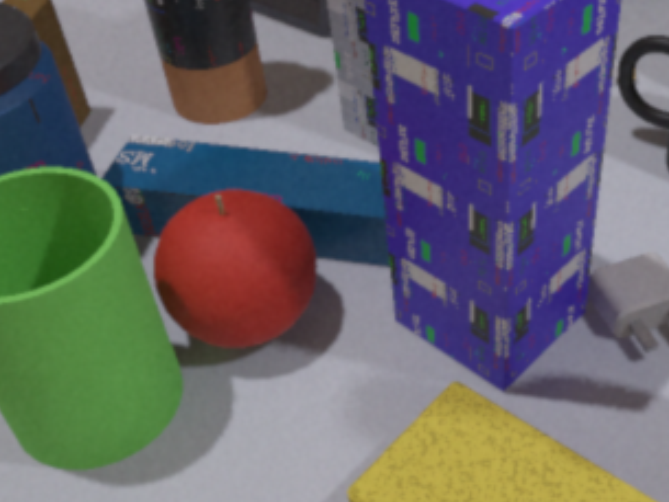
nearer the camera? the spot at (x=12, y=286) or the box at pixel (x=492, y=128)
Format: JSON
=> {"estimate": "box at pixel (x=492, y=128)"}
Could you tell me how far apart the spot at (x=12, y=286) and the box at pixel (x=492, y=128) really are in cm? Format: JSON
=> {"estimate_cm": 23.0}
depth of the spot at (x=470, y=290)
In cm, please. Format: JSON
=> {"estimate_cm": 40.3}
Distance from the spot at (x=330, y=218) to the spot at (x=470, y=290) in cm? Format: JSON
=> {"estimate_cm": 10.6}
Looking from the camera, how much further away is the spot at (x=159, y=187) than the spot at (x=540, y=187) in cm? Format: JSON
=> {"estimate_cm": 14.4}
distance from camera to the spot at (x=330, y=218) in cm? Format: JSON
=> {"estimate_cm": 48.4}
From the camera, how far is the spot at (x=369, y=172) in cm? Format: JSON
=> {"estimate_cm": 49.9}
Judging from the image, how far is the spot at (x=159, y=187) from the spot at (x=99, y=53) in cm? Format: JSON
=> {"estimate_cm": 21.0}
